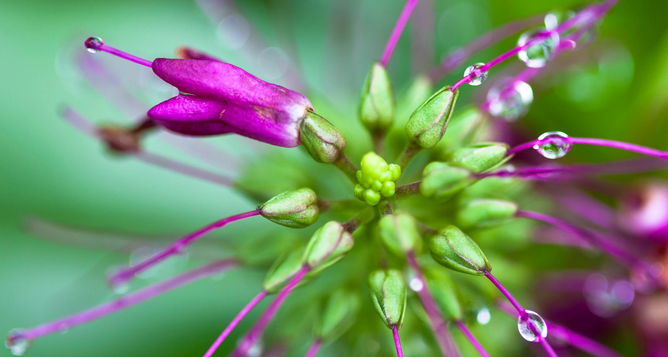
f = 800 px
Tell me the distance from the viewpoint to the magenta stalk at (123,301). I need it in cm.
I'd estimate 4.8 centimetres.
